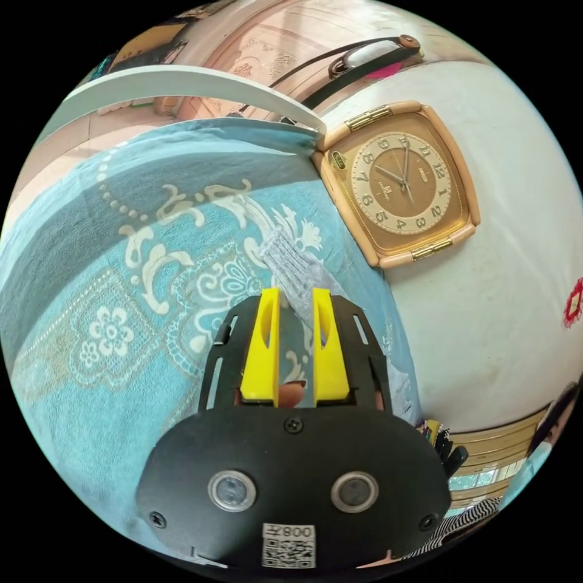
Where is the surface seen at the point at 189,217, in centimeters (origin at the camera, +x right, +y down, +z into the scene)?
(-9.3, -7.1, 12.6)

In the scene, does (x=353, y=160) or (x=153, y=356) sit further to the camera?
(x=353, y=160)

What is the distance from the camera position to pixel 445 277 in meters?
0.40

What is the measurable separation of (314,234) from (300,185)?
0.10 m

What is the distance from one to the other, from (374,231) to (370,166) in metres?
0.15

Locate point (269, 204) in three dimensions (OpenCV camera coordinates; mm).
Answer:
(-31, -119, 200)

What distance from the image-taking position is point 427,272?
42.0 centimetres

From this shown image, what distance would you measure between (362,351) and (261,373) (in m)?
0.05

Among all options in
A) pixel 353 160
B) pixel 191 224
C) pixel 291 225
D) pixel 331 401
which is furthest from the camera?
pixel 353 160

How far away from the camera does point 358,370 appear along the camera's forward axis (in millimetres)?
69

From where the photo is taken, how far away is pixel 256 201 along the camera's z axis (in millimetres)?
185

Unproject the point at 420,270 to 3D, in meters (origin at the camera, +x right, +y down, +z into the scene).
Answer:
(0.385, -0.080, 0.429)

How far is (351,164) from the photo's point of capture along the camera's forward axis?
284 millimetres

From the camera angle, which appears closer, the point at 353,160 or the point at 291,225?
the point at 291,225

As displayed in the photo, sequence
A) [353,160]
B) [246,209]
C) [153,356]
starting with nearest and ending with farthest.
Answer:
[153,356], [246,209], [353,160]

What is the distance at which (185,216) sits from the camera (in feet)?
0.40

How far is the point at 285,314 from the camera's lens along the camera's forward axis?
18.3 cm

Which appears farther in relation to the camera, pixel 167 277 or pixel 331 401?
pixel 167 277

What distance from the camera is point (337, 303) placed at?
0.350 ft

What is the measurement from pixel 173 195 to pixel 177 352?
0.14 m

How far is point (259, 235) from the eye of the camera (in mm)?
181

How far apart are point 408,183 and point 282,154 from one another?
27.0 cm

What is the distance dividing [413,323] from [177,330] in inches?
27.27
